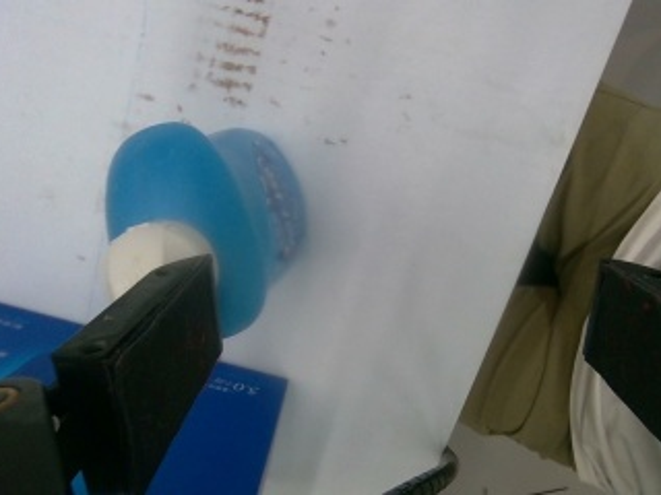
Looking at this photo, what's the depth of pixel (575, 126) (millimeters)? Around 305 millimeters
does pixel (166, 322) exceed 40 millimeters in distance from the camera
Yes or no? Yes
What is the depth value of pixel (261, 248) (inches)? Around 6.8 inches
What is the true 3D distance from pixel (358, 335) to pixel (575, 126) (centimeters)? Around 21.8 centimeters
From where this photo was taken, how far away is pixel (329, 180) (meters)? Around 0.320 meters
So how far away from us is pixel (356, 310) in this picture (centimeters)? Around 34.0 centimeters
